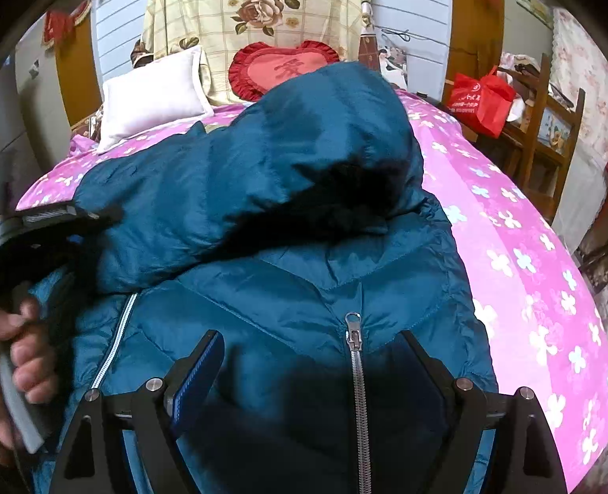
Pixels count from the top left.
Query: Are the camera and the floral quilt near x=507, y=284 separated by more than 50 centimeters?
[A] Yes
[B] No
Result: B
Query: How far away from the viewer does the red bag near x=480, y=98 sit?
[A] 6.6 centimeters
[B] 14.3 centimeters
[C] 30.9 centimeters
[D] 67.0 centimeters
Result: D
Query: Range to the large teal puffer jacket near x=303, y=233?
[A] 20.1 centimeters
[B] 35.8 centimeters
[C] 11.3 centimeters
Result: A
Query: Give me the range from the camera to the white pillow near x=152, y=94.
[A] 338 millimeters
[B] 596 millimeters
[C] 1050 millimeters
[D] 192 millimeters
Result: B
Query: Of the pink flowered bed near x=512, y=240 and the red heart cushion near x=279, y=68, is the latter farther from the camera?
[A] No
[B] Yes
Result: B
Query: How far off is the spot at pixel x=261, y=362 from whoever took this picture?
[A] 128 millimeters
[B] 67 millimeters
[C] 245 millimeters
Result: A
